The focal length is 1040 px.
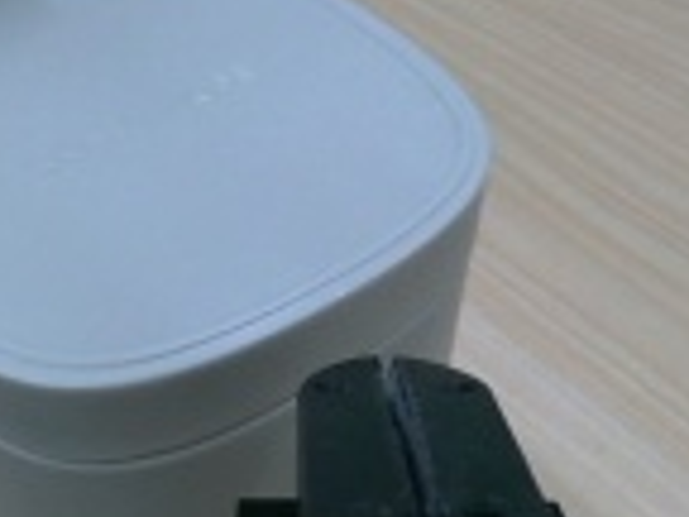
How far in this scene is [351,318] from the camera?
0.360 feet

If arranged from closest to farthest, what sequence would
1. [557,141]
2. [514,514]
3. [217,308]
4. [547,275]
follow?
[514,514], [217,308], [547,275], [557,141]

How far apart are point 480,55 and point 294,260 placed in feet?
0.803

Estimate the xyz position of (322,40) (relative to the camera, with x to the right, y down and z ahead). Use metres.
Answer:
(-0.003, -0.028, 0.139)

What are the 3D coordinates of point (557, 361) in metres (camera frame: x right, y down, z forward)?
(0.051, 0.025, 0.254)

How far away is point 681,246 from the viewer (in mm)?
285

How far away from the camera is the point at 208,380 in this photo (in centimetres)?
10.3

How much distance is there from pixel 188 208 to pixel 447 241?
0.029m

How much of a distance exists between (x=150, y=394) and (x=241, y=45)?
0.055m

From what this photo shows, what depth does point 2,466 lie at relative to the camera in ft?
0.372

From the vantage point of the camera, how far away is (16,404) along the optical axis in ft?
0.333

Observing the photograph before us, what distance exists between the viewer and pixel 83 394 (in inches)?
3.89

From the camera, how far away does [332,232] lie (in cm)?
11.4

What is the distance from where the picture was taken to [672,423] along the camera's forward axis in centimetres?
24.3

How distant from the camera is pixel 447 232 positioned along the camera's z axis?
0.118 m

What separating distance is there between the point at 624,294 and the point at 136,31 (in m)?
0.170

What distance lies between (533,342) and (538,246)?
3.4 centimetres

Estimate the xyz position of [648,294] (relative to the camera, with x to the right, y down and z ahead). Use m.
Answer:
(0.078, 0.010, 0.272)

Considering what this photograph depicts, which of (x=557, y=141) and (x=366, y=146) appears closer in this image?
(x=366, y=146)

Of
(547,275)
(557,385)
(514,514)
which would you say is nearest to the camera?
(514,514)

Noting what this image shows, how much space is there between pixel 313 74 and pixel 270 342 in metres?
0.042

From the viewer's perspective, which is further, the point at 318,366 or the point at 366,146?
the point at 366,146

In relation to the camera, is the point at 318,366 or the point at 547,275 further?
the point at 547,275
